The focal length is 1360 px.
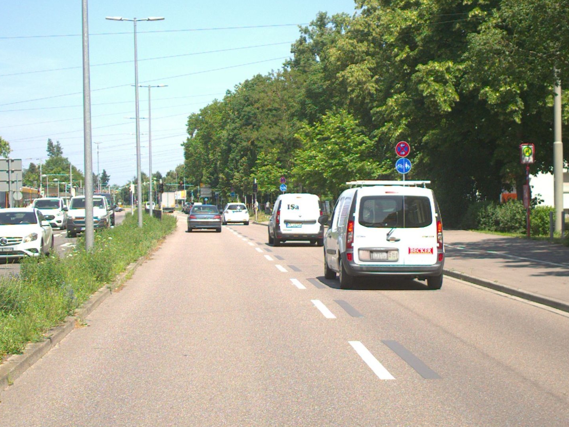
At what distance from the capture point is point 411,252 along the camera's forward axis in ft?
72.8

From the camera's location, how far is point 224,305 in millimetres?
19407

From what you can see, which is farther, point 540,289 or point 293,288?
point 293,288

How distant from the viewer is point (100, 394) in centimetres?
1067

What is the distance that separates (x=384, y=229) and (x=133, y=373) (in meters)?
10.7

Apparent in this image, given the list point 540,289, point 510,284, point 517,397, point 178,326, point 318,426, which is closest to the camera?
point 318,426

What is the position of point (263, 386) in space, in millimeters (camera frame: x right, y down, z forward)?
(-167, 1403, 11103)

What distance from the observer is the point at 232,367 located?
12.4 m

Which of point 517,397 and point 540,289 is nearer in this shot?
point 517,397

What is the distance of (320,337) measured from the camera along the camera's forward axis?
15.0m

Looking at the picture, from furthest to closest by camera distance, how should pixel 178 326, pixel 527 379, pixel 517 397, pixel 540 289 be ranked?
pixel 540 289
pixel 178 326
pixel 527 379
pixel 517 397

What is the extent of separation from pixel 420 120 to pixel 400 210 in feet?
123

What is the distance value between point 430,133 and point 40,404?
48.2 meters

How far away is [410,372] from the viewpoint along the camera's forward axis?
1209 centimetres

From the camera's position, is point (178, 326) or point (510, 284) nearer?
point (178, 326)

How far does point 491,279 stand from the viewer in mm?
24668

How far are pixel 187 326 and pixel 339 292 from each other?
20.2ft

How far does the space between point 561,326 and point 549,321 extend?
559 mm

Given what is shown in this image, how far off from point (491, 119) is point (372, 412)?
48017mm

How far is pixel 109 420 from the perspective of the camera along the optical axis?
9485mm

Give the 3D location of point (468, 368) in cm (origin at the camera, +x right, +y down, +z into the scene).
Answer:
(169, 141, 1252)

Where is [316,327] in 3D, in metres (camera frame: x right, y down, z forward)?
(0.38, 1.35, 16.27)

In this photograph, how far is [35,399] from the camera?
409 inches
